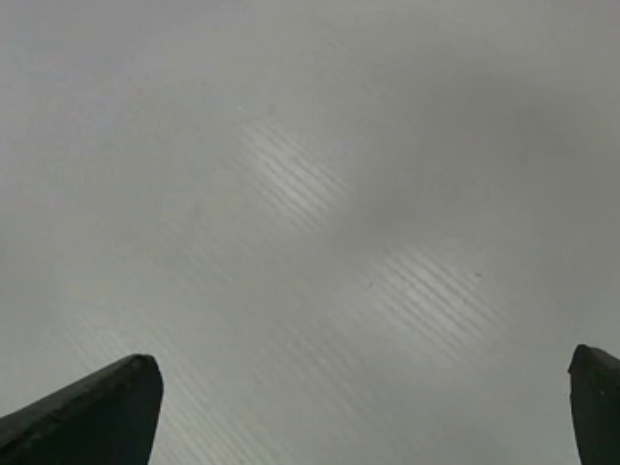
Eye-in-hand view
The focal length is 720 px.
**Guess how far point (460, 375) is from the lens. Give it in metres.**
I'd estimate 0.311 metres.

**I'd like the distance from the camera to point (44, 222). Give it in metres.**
Roughly 0.397 metres from the viewpoint.

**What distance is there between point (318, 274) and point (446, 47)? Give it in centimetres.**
I get 13.3 centimetres.

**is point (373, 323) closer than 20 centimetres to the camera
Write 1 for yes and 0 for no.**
0

